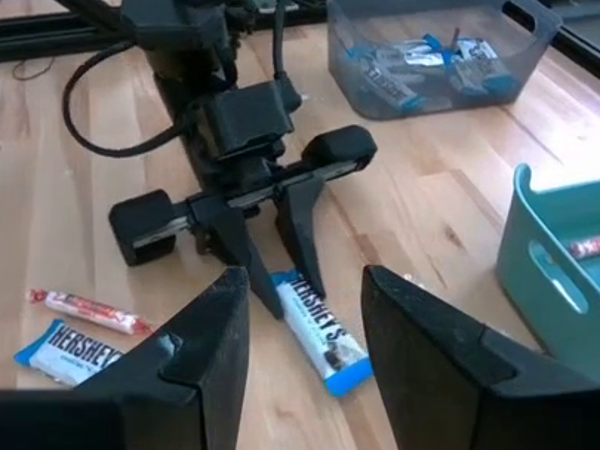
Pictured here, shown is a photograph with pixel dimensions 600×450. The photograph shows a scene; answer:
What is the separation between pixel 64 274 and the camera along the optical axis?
325 mm

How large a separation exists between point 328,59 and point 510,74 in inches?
7.14

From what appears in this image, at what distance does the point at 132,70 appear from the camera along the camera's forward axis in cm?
51.2

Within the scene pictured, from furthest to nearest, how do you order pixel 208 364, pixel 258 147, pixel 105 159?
pixel 105 159 > pixel 258 147 > pixel 208 364

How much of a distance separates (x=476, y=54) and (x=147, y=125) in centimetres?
34.8

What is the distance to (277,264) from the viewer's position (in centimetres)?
34.6

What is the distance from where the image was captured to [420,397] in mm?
80

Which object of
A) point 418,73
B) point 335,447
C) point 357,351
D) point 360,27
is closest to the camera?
point 335,447

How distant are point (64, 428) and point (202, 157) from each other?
29.2 centimetres

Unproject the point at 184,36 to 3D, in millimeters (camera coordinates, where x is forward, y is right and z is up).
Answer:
(268, -66, 107)

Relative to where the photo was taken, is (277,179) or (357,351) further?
(277,179)

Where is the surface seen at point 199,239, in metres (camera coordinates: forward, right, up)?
(0.319, -0.067, -0.009)

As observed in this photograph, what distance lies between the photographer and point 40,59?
522mm

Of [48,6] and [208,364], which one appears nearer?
[208,364]

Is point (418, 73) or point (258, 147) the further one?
point (418, 73)

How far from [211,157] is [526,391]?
0.269 metres

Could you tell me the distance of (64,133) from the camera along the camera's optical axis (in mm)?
431

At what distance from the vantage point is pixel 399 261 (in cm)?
34.9

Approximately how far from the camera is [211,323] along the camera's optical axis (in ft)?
0.248

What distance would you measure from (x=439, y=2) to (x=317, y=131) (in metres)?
0.238

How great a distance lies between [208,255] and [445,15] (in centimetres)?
41.2

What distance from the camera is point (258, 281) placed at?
1.006 ft

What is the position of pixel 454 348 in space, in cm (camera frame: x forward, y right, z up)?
(7.1, 2.2, -1.8)
